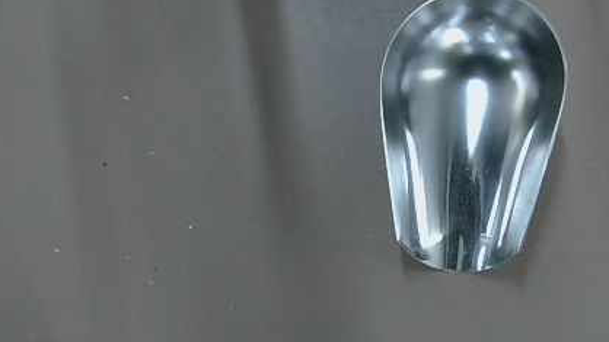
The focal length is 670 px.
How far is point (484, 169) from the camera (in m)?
0.363
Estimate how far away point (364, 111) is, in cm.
39.9
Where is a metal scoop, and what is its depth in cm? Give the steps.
Pixel: (471, 130)
Endpoints: (380, 98), (564, 98)
Span in the image = 564 - 380 = 184 px
Real span ≈ 9.6 cm
Distance from the camera = focal length * real span / span in the image = 670 * 9.6 / 184 = 35.0 cm
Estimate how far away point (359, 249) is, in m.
0.392
